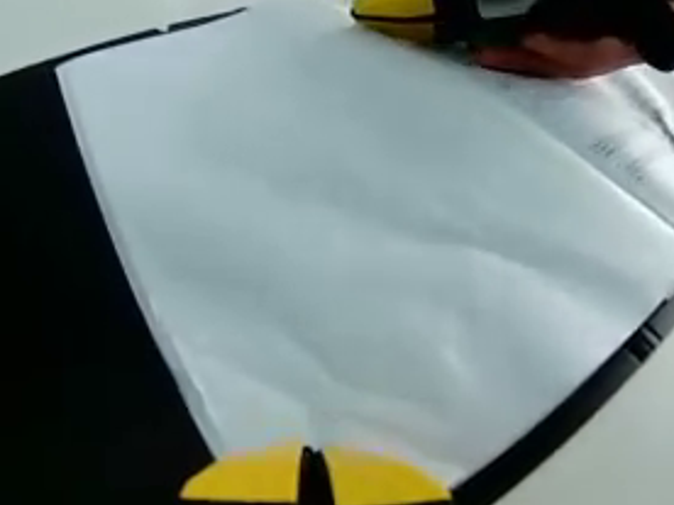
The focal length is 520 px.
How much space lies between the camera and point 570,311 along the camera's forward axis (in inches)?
6.27

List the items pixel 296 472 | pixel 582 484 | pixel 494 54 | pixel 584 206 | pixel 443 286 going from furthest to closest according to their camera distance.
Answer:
1. pixel 494 54
2. pixel 584 206
3. pixel 443 286
4. pixel 582 484
5. pixel 296 472

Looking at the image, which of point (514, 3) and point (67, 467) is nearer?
point (67, 467)

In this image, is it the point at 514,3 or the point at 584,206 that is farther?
the point at 514,3

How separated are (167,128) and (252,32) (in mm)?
108

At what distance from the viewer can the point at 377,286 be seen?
0.164 m

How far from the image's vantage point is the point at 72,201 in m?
0.186

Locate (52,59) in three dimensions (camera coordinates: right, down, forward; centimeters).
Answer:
(-18.0, -12.0, 27.3)

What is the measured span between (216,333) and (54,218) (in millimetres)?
87

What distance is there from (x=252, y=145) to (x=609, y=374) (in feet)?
0.540

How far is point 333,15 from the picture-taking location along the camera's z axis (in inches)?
11.95

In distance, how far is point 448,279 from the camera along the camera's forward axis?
16.7 cm

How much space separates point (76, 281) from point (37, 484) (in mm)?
72

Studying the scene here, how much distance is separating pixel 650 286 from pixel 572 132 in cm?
9.5

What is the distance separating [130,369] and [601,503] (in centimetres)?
14.1

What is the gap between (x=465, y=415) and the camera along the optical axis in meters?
0.135

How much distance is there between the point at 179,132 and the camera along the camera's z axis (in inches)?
8.59

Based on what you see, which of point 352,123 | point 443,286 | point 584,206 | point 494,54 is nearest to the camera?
point 443,286

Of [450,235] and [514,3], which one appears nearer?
[450,235]

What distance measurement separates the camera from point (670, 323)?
164 mm

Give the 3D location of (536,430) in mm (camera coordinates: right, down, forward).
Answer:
(57, 52, 135)

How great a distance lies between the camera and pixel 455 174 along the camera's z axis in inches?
7.97

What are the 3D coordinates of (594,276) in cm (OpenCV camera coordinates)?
(9.3, 1.0, 16.9)
